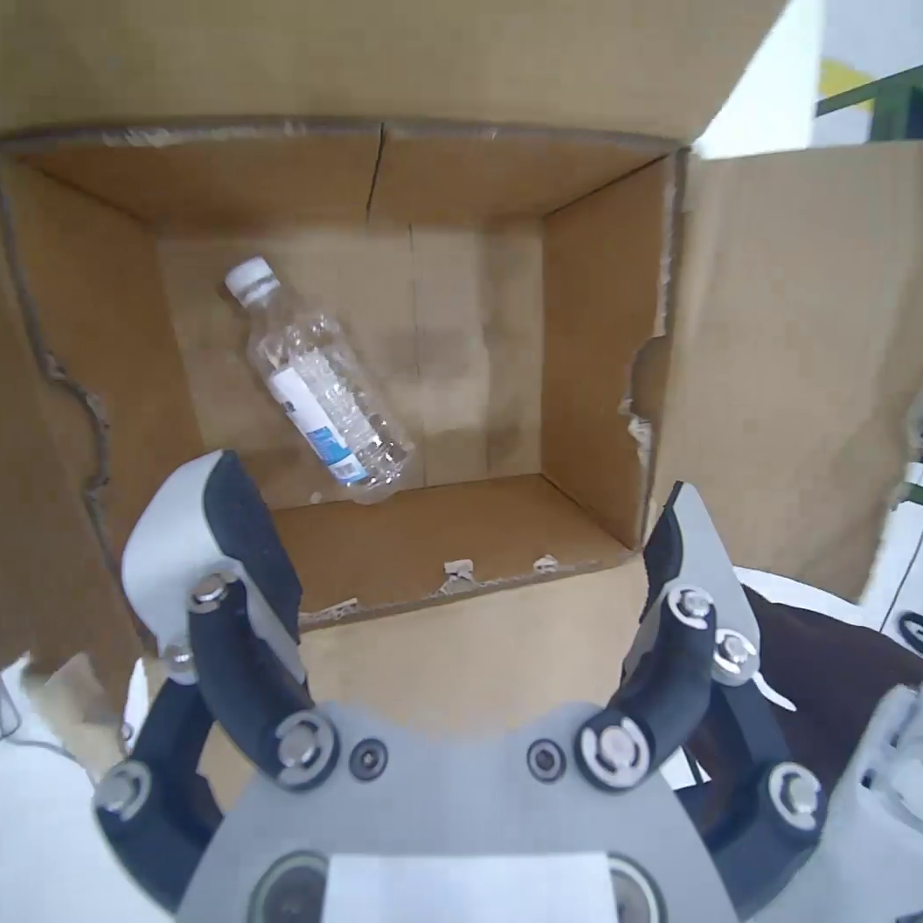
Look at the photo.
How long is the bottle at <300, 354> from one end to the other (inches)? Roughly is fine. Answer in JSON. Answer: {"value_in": 7}
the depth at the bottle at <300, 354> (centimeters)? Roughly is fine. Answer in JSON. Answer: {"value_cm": 29}
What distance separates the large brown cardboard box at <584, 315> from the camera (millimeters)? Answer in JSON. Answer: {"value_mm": 302}
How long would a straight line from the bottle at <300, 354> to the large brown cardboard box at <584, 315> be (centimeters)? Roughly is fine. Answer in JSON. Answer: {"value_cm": 20}
